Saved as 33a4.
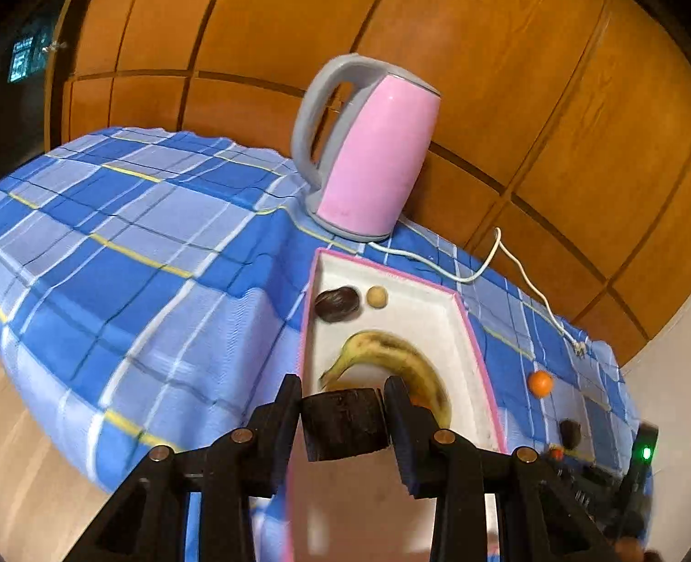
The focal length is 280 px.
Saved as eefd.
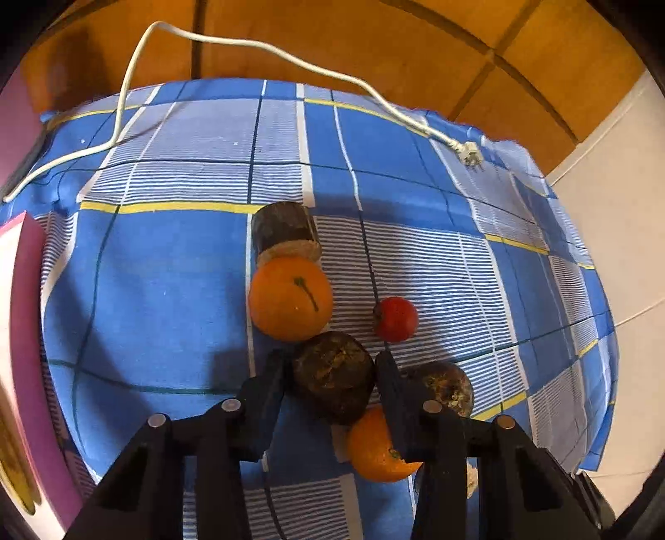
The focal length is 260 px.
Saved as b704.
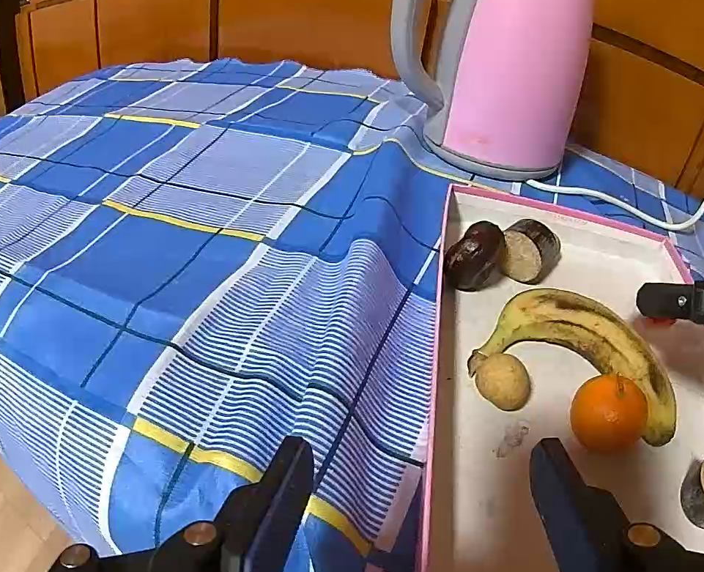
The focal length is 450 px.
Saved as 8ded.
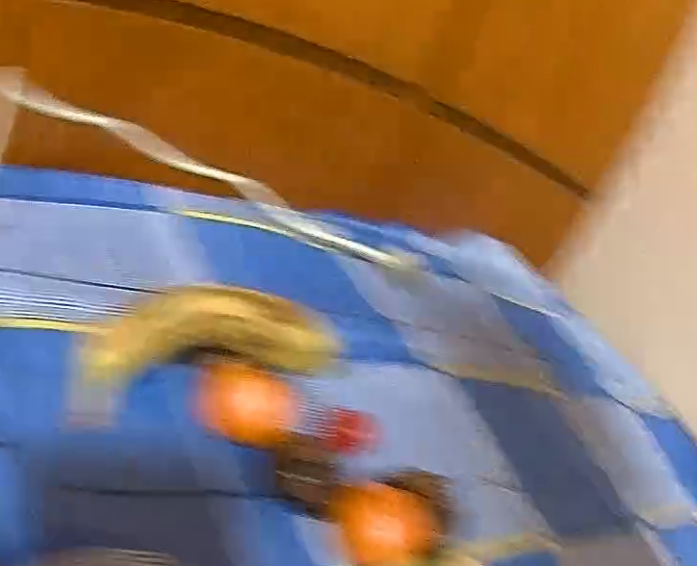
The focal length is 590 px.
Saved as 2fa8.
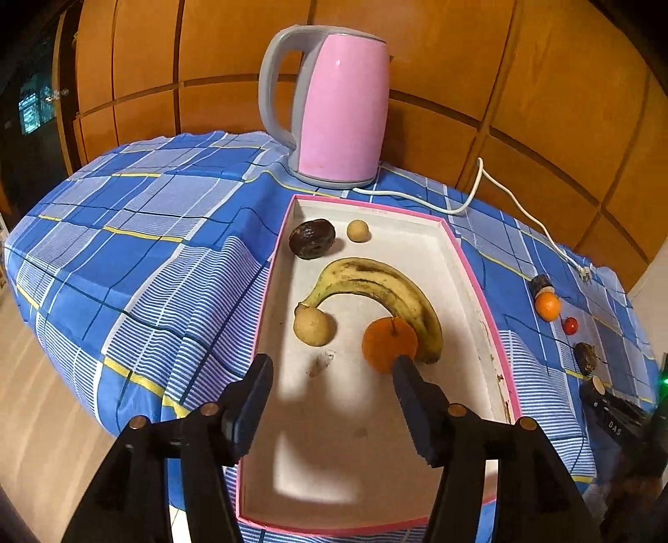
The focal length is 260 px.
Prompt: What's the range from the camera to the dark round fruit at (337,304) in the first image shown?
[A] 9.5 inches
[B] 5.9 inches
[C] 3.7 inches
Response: [A] 9.5 inches

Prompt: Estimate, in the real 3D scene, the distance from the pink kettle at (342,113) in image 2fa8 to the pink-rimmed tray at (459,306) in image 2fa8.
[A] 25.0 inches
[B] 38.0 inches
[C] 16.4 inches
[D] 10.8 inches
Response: [D] 10.8 inches

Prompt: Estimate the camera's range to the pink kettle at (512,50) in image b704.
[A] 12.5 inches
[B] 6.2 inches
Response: [A] 12.5 inches

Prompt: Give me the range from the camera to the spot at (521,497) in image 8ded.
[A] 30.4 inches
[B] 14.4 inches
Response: [B] 14.4 inches

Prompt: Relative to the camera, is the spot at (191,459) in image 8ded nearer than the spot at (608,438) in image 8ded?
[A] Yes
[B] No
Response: [A] Yes

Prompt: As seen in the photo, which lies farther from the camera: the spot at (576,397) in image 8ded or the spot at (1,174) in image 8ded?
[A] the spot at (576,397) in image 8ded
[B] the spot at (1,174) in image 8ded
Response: [A] the spot at (576,397) in image 8ded

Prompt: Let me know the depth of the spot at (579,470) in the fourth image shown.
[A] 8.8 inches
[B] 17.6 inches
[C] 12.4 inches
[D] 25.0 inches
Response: [B] 17.6 inches

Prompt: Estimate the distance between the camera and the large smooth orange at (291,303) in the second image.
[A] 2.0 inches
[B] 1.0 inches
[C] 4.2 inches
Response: [C] 4.2 inches

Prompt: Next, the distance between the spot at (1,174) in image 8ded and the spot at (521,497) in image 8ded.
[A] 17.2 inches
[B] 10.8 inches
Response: [A] 17.2 inches

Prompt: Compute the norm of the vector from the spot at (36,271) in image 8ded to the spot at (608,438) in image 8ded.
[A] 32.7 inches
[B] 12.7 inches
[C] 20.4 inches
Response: [C] 20.4 inches

